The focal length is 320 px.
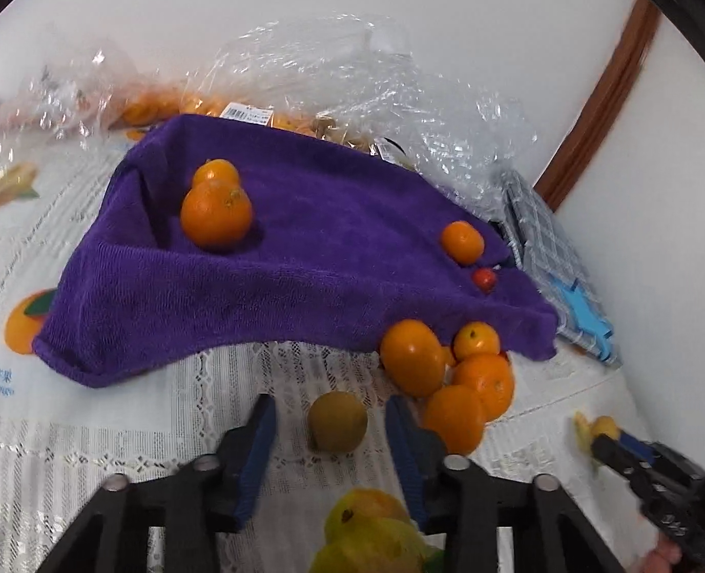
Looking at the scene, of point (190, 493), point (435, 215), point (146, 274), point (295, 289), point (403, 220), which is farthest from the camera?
point (435, 215)

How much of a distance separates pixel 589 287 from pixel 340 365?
514 millimetres

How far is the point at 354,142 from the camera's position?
352 millimetres

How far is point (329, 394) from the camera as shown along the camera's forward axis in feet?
0.395

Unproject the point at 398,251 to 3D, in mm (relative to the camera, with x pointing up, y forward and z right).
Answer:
(29, 256, 38)

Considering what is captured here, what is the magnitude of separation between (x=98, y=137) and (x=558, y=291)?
55.9 centimetres

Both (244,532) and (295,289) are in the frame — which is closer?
(244,532)

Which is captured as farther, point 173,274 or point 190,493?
point 173,274

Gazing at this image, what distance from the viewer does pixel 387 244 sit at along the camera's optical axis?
0.838 ft

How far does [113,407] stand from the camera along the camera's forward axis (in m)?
0.088

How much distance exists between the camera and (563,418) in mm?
208

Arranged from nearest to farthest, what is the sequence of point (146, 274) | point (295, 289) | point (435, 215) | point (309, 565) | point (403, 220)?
point (309, 565) → point (146, 274) → point (295, 289) → point (403, 220) → point (435, 215)

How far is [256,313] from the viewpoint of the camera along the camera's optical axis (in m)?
0.134

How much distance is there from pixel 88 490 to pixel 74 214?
0.171m

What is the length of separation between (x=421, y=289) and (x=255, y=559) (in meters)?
0.146

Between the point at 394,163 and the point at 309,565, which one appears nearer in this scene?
the point at 309,565

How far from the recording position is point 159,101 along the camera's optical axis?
275 millimetres

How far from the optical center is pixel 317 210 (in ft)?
0.811

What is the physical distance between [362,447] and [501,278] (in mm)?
242

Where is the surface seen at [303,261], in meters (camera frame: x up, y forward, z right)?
(0.016, 0.193, -0.030)

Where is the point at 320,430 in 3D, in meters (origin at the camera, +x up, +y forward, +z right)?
(-0.055, 0.112, -0.012)

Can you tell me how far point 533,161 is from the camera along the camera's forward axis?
601mm

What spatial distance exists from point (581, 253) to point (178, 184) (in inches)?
29.30
